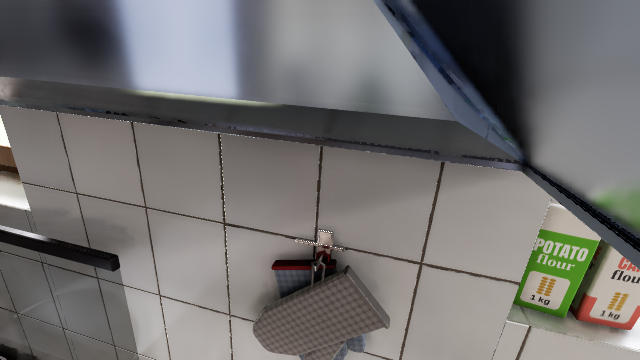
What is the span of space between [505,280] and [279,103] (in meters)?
0.483

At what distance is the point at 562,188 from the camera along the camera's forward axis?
0.924 ft

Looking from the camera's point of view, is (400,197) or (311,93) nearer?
(311,93)

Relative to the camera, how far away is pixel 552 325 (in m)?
0.525

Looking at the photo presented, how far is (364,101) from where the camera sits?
266 mm

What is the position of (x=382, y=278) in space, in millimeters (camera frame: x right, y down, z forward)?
(120, 189, 567)

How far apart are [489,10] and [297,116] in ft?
0.898

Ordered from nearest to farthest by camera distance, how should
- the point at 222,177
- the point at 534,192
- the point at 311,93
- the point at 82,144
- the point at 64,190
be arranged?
the point at 311,93
the point at 534,192
the point at 222,177
the point at 82,144
the point at 64,190

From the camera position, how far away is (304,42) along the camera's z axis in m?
0.218

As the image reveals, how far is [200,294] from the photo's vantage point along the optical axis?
2.346 feet

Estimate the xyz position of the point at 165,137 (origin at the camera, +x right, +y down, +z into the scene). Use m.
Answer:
(-0.309, -0.085, 0.591)

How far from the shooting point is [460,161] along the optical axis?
405 mm

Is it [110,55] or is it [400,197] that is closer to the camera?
[110,55]

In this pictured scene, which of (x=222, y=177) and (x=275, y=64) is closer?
(x=275, y=64)

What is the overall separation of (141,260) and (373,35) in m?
0.773

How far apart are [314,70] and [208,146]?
0.391 metres

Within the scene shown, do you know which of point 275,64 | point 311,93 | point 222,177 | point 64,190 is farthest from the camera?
point 64,190

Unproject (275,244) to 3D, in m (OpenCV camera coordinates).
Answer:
(-0.091, 0.132, 0.607)

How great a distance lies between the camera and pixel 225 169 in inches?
22.77

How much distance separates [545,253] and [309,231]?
41.8cm

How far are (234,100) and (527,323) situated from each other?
2.002 feet

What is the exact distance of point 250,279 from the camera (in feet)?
2.154

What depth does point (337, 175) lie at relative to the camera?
0.521 metres
